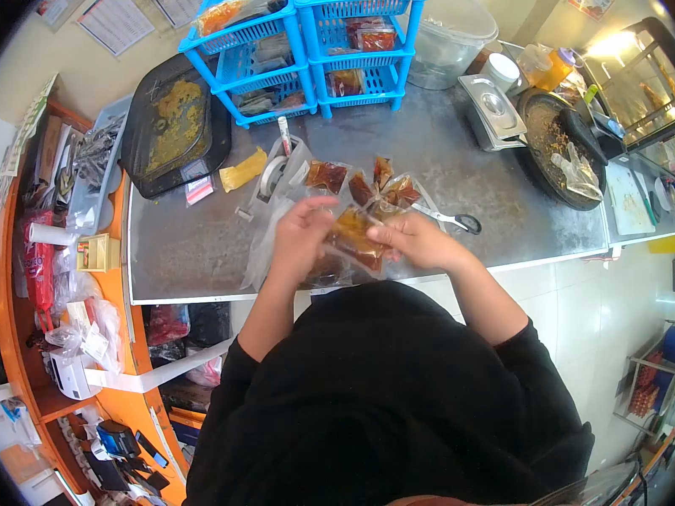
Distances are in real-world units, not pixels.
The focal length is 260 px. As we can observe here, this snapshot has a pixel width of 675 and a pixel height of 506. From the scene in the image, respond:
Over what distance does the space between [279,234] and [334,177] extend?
27.3cm

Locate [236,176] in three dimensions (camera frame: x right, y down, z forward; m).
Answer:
(-0.245, -0.185, 0.577)

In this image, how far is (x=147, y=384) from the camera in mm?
599

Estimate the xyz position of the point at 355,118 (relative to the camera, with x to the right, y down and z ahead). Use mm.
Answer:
(43, -329, 574)

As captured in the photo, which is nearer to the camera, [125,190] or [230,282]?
[230,282]

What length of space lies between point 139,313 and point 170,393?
737 mm

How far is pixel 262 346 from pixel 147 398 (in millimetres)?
692

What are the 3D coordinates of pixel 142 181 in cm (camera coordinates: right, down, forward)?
(-58.5, -21.4, 59.6)

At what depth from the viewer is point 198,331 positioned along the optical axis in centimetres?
133.8

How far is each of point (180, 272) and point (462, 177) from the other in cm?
73.0

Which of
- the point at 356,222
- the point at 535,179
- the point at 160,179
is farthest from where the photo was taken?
the point at 160,179

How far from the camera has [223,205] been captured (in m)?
0.58

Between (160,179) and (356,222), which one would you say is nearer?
(356,222)

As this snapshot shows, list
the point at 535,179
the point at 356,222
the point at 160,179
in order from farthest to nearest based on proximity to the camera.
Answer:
1. the point at 160,179
2. the point at 535,179
3. the point at 356,222

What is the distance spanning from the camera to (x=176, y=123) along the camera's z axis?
2.010 feet

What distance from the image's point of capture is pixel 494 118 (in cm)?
45.9

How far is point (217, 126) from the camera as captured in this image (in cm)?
58.1

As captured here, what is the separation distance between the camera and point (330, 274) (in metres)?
0.51

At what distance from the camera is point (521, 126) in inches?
17.53

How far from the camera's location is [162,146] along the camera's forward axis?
1.961 feet

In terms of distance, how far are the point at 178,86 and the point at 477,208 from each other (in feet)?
3.10

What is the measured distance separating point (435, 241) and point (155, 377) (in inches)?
36.39

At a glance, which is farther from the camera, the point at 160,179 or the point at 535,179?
the point at 160,179
